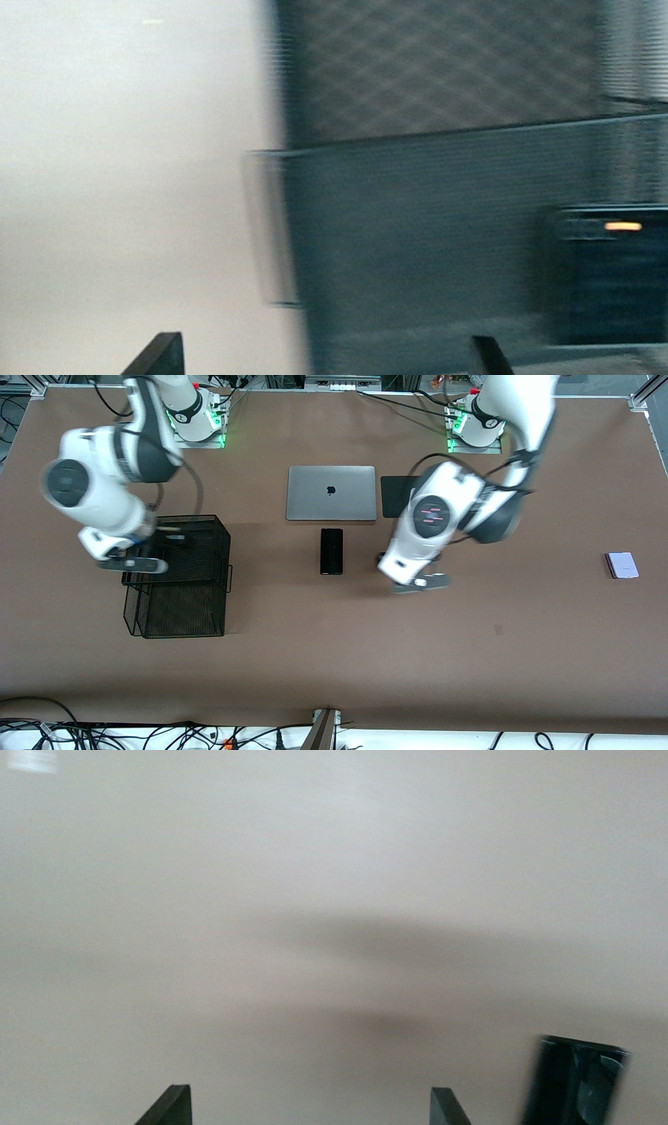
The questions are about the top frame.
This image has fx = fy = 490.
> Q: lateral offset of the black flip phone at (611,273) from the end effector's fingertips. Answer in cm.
14.8cm to the right
